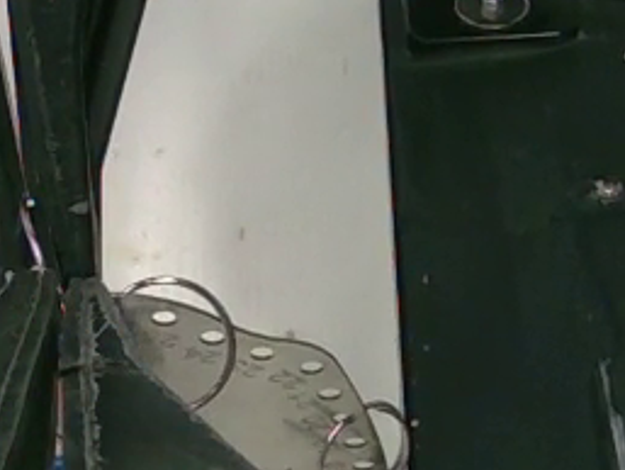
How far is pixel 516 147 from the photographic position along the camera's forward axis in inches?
16.79

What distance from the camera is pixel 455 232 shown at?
15.92 inches

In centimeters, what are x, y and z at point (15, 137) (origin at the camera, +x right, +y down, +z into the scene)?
(-4.9, -1.6, 17.0)

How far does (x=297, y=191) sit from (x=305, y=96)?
52 mm

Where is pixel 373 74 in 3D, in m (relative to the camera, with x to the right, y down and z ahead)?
(0.024, -0.069, 0.460)

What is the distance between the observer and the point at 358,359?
1.230 feet

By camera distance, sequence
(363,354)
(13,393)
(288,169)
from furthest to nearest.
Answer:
(288,169) → (363,354) → (13,393)

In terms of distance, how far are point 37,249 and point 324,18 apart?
33.2 centimetres

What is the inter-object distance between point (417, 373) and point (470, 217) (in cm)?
7.0

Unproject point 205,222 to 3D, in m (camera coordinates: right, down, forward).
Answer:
(-0.043, -0.005, 0.415)

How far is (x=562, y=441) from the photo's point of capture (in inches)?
13.83

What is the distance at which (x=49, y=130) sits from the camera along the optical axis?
165 millimetres

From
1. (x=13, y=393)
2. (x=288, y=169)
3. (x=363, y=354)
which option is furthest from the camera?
(x=288, y=169)

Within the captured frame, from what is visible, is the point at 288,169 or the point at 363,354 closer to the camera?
the point at 363,354

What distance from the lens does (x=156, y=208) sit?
42.1 centimetres

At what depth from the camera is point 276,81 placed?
461 mm

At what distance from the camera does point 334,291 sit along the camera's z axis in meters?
0.39

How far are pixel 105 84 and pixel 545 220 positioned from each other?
25.7 centimetres

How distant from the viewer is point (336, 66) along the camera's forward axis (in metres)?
0.47

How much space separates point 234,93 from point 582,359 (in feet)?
0.59

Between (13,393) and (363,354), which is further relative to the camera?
(363,354)

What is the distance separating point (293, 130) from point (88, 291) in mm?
308
